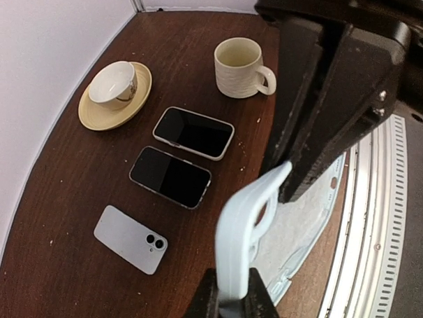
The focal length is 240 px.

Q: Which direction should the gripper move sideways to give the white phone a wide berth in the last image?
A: right
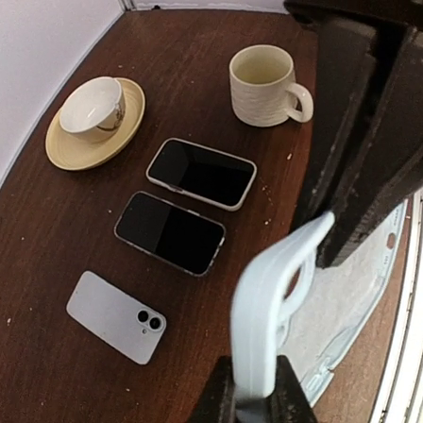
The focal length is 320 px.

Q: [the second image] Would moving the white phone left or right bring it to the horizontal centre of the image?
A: right
